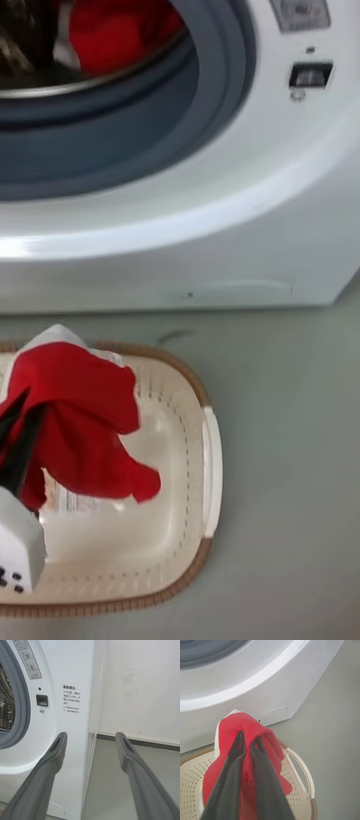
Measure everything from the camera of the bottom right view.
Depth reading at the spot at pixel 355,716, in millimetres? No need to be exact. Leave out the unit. 651
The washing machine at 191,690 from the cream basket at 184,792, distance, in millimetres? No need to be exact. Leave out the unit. 267
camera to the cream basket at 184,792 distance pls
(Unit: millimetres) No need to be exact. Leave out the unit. 295
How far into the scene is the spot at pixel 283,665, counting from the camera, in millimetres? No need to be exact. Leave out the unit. 250
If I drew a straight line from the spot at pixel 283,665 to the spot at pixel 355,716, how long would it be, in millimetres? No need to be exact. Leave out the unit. 556
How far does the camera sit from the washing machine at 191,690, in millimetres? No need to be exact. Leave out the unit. 216
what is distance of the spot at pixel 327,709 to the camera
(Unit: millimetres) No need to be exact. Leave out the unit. 641
